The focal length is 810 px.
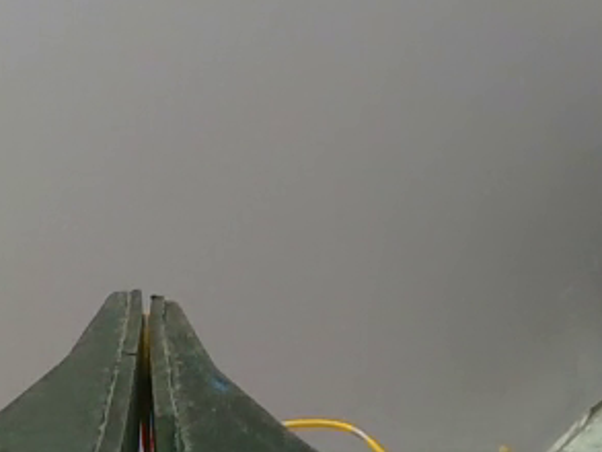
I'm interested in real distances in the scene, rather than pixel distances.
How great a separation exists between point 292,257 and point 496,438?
0.945ft

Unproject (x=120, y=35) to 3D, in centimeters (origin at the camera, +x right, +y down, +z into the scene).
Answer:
(-12.5, -13.3, 54.9)

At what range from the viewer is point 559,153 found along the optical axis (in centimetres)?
78.8

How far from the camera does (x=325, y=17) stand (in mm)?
637

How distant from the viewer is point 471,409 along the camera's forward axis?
29.93 inches

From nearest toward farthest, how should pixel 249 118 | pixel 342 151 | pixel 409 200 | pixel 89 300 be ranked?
pixel 89 300 < pixel 249 118 < pixel 342 151 < pixel 409 200

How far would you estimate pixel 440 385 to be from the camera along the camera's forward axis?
73.8 centimetres

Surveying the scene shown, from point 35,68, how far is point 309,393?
0.33 metres

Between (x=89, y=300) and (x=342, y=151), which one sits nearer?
(x=89, y=300)

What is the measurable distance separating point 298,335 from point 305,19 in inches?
9.70

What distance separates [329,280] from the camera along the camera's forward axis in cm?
66.0

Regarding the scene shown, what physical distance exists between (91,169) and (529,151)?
411mm

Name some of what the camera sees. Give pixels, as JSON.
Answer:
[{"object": "cable", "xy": [319, 424]}]

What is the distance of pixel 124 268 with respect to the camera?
56.1 cm

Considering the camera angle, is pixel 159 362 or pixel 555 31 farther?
pixel 555 31

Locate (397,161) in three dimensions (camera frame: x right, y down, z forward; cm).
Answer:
(7.7, -5.3, 68.7)

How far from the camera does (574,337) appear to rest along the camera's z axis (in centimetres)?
82.5

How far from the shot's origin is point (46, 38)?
0.52 m
